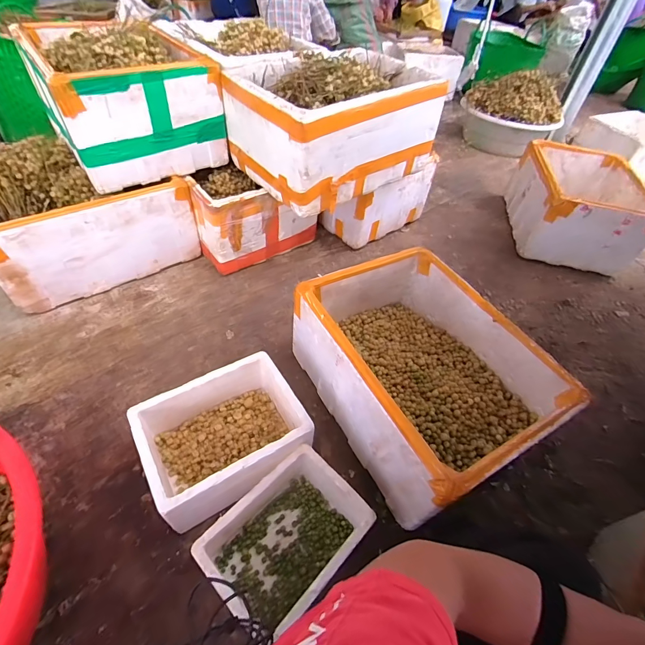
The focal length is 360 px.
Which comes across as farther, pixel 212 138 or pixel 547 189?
pixel 547 189

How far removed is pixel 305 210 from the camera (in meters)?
1.065

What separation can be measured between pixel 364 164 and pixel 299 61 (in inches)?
15.47

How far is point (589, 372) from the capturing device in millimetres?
1161

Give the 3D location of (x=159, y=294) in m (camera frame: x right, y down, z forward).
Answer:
(-0.552, -0.095, 1.207)

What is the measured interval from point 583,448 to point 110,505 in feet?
4.025

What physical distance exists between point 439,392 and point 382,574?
0.642 metres

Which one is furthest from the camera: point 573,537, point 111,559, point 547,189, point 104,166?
point 547,189

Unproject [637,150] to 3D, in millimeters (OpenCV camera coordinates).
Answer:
(1753, -957, 1984)

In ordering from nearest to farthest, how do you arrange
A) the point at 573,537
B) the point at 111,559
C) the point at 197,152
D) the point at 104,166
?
1. the point at 111,559
2. the point at 573,537
3. the point at 104,166
4. the point at 197,152

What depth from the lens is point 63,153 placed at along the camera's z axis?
3.540ft

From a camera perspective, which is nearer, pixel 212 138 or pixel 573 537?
pixel 573 537

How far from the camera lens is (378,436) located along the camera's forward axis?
75.6cm

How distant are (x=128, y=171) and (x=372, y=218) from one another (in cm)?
83.0

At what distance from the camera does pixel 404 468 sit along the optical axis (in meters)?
0.699

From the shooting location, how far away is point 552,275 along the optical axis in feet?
5.019

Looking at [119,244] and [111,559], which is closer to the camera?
[111,559]

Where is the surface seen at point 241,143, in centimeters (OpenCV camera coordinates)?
(-25.6, -56.8, 113.3)

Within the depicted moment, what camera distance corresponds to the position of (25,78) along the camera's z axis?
4.247 ft

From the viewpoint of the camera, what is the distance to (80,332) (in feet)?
3.502

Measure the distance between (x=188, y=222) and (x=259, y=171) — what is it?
0.986ft

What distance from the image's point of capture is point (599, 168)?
1.620 m

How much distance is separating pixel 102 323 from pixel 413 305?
0.971m
